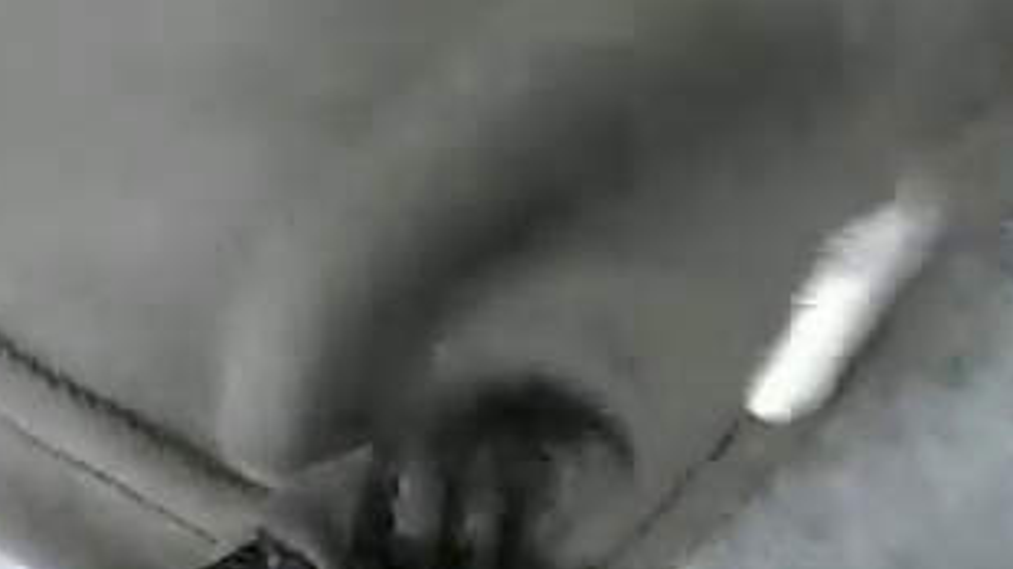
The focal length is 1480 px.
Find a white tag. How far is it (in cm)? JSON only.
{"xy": [841, 302], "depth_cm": 15.1}
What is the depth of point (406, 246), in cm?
15.4
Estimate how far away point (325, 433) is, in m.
0.16
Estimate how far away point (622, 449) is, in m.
0.15
